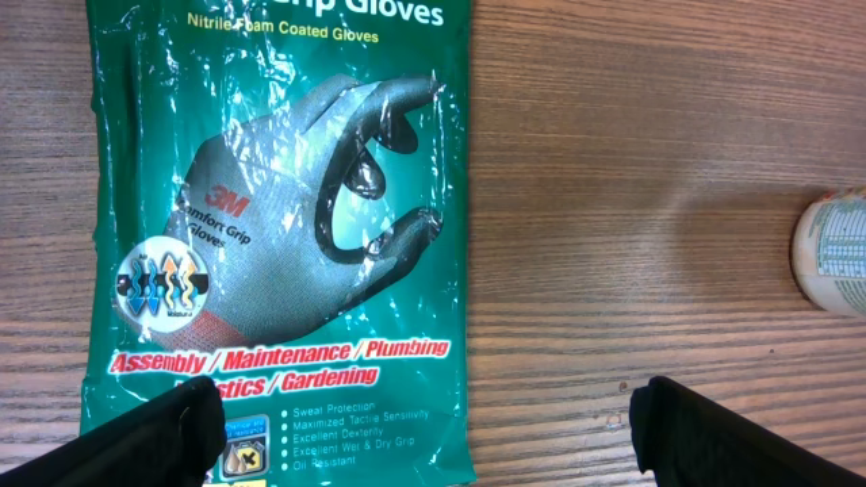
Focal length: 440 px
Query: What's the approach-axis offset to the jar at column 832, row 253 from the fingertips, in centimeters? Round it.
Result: Around 12 centimeters
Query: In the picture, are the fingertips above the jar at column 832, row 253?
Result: No
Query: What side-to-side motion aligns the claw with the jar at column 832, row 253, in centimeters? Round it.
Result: Right 19 centimeters
